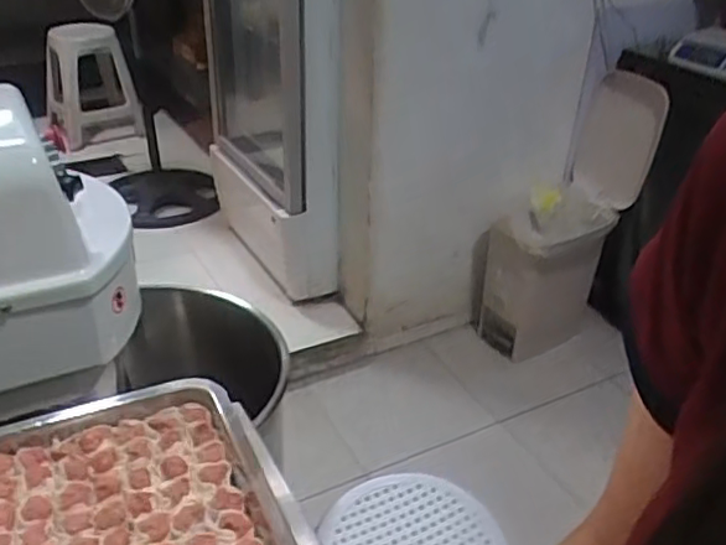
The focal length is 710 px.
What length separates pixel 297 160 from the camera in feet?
5.664

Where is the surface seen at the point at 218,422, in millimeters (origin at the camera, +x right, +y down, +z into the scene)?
(-135, 141, 667)

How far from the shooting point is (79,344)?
0.827 m

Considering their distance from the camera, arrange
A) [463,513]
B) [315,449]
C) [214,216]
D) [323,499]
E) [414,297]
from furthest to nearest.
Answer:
[214,216], [414,297], [315,449], [323,499], [463,513]

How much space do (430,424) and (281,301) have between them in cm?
54.9

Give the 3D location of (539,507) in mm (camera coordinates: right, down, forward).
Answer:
(423, 563, 1705)

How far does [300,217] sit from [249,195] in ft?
2.651

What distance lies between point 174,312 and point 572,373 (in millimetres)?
1191

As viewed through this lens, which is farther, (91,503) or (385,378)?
(385,378)

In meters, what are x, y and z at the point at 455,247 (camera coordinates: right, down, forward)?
(0.259, -0.071, 1.993)

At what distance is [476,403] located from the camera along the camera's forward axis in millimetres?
1996

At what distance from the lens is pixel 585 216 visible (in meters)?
1.874

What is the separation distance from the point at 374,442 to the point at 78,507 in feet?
4.531

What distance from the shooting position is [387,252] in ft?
6.195

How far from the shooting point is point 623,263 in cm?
191.3

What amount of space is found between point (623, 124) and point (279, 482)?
1484 millimetres

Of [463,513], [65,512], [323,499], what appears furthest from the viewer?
[323,499]

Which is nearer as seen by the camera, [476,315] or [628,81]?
[628,81]

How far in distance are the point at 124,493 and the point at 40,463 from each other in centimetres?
8.7

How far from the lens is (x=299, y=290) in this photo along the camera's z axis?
2102mm

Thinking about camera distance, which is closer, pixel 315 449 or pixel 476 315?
pixel 315 449

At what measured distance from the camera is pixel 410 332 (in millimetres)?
2051

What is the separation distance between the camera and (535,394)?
1.912 meters
